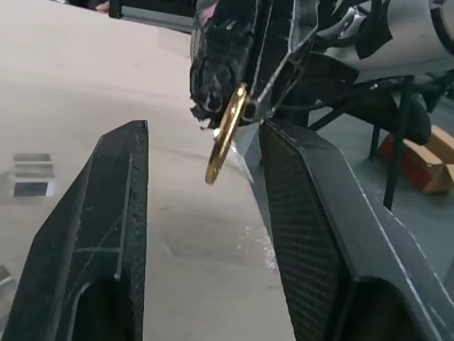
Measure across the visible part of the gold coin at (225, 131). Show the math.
Actual span ≈ 2.4 cm
Edge pixels: (207, 182), (244, 83)
Span in pixels = √((244 − 207)² + (182 − 83)²) = 106 px
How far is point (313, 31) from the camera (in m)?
0.122
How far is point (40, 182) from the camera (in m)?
0.328
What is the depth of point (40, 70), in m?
0.482
